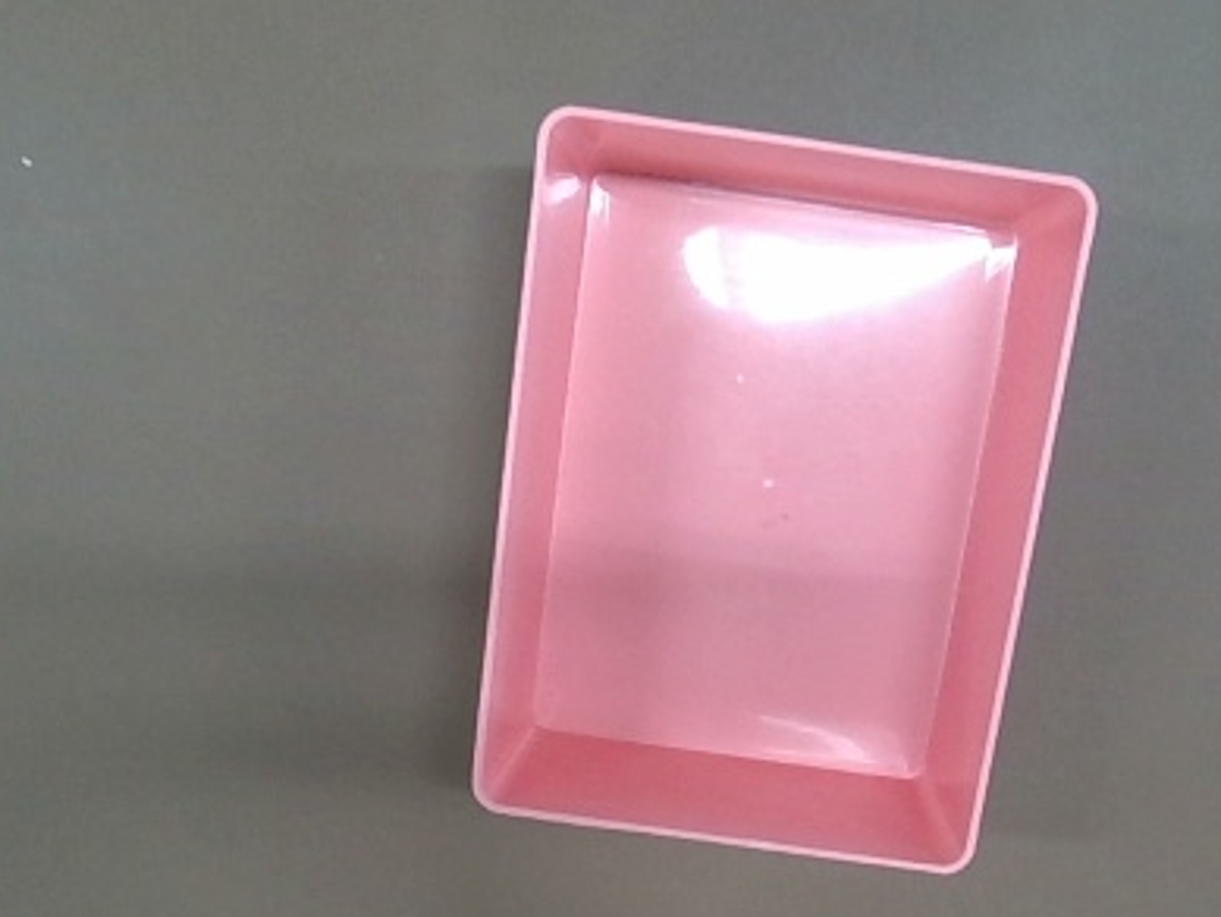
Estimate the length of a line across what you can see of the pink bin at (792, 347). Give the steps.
Physical size: about 24.6 cm
Edges: (507, 455), (1032, 530)
Apparent size = sqrt((1032 - 507)^2 + (530 - 455)^2) = 530 px
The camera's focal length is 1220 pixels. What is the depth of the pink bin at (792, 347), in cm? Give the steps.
Distance from the camera = focal length * physical size / apparent size = 1220 * 24.6 / 530 = 56.6 cm
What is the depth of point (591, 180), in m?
0.608
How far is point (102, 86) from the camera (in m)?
0.608
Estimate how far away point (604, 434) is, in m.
0.641
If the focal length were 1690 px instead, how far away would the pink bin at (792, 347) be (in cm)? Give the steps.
Distance from the camera = focal length * physical size / apparent size = 1690 * 24.6 / 530 = 78.4 cm
